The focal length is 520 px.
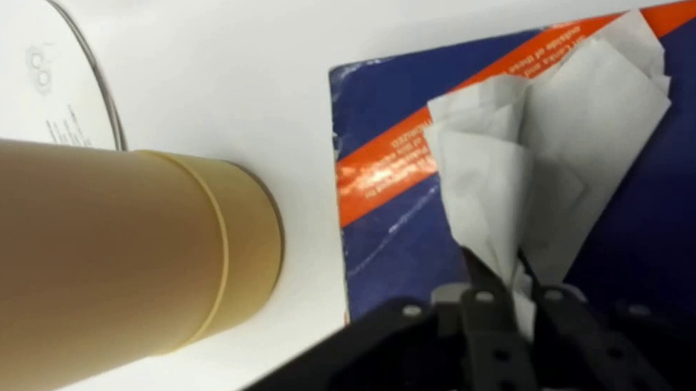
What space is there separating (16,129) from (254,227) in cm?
20.5

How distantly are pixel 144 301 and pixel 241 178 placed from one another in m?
0.083

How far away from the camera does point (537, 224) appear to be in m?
0.161

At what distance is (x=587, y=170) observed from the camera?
0.161 metres

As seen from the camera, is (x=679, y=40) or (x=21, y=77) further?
(x=21, y=77)

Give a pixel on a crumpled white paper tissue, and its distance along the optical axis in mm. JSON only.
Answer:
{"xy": [580, 130], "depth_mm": 160}

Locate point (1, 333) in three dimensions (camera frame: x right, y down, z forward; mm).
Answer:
(-97, 39, 154)

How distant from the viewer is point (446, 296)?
15.4 cm

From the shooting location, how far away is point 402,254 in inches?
7.87

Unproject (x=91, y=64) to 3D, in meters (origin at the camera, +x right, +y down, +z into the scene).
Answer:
(-0.150, -0.077, 0.325)

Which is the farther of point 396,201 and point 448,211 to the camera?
point 396,201

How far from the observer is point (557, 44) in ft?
0.581

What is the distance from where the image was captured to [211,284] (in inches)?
8.89

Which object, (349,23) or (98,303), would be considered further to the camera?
(349,23)

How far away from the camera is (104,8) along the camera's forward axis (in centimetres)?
31.9

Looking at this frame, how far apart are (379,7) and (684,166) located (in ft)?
0.472

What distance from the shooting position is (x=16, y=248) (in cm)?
15.8

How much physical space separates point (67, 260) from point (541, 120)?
0.509 ft

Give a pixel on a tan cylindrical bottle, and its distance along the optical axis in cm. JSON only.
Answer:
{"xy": [98, 251], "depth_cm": 18.0}
